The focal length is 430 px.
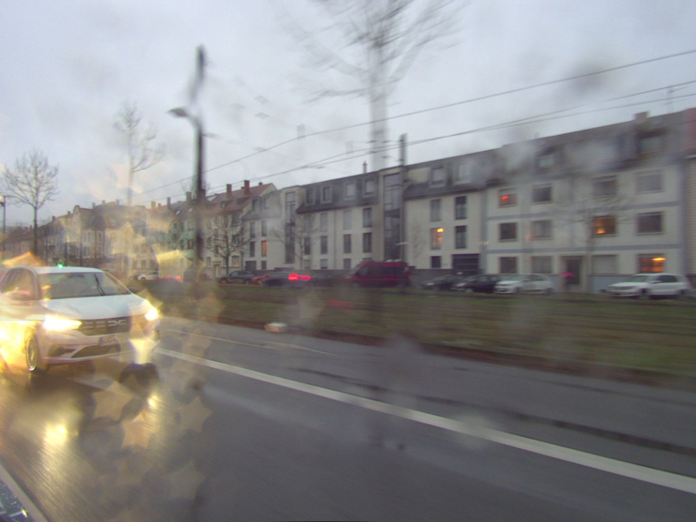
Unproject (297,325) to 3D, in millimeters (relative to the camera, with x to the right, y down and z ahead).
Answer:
(-1146, 1416, 9720)

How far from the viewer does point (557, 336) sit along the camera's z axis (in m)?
8.16

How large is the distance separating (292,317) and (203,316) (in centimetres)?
298

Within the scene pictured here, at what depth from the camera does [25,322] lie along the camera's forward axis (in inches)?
247

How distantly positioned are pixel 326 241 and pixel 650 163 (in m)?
33.1

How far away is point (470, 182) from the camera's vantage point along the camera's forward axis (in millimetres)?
42630

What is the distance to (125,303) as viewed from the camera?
24.1ft

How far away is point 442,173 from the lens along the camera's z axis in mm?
44738

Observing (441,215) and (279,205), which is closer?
(441,215)

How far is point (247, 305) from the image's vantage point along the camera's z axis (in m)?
16.1

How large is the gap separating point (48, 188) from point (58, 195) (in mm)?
665

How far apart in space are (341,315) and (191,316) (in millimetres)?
4316

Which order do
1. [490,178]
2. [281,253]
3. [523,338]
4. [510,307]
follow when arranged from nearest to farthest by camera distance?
[523,338] → [510,307] → [490,178] → [281,253]

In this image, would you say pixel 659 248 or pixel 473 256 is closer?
pixel 659 248

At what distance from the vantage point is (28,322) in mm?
6341

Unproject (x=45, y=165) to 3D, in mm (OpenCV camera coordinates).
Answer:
(-18964, -5788, 26277)

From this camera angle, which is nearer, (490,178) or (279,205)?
(490,178)

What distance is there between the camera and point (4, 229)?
30.0m

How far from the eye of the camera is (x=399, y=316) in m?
12.2

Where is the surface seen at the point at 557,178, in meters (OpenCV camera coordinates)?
(17.53, -6.79, 37.35)

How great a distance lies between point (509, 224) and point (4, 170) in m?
38.5

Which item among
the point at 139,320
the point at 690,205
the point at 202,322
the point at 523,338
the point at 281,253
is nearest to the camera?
the point at 139,320

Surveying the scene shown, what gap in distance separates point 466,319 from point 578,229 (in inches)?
1184
